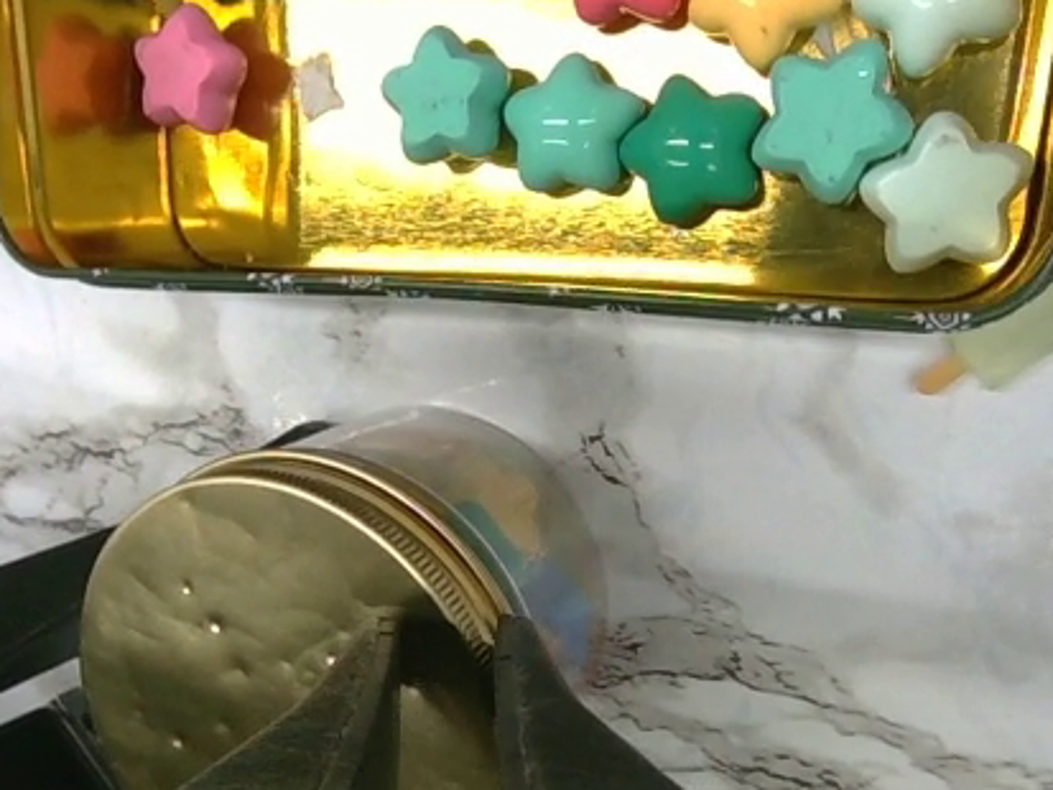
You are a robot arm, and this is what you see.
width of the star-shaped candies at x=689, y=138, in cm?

~2.3 cm

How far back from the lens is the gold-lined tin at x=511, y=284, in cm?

~14.4 cm

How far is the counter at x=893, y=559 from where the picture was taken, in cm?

~18.6 cm

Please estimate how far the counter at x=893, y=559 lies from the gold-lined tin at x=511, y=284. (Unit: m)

~0.093 m

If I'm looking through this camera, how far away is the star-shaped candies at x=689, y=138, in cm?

~16.4 cm

